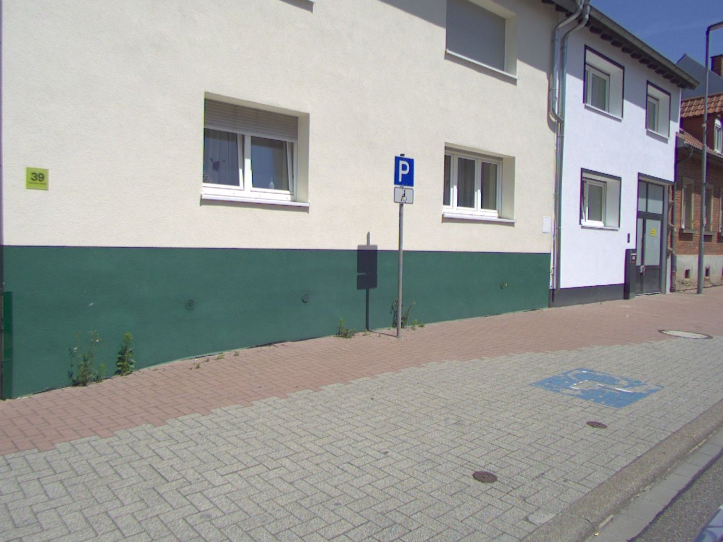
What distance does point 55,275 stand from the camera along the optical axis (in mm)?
5075

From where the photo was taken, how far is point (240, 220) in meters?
6.55

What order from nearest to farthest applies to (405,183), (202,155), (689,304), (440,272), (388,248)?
1. (202,155)
2. (405,183)
3. (388,248)
4. (440,272)
5. (689,304)

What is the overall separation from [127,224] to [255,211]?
1660 millimetres

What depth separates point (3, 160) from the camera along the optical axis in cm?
473

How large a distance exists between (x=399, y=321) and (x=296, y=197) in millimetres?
2587

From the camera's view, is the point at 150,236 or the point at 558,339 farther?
the point at 558,339

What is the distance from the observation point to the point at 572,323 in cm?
961

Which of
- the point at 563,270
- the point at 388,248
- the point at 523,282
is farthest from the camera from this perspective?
the point at 563,270

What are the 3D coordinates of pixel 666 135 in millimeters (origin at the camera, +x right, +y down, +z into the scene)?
(8949, -3855, 15941)

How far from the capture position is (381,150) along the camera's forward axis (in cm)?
814

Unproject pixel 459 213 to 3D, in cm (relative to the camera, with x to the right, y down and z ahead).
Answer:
(173, -100, 945)

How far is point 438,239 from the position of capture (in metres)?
9.11

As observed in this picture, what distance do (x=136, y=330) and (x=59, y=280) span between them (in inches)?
38.3

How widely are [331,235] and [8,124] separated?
13.7 feet

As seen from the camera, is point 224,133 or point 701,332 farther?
point 701,332

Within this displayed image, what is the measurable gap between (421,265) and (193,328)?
4142 millimetres

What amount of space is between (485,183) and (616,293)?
5534 millimetres

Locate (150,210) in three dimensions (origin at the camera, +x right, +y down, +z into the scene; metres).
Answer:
(-2.43, -0.67, 5.76)

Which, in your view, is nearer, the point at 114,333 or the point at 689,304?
the point at 114,333

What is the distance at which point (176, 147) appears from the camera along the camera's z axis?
5.94 metres

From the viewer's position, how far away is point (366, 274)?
800cm

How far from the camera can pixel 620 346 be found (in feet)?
25.8
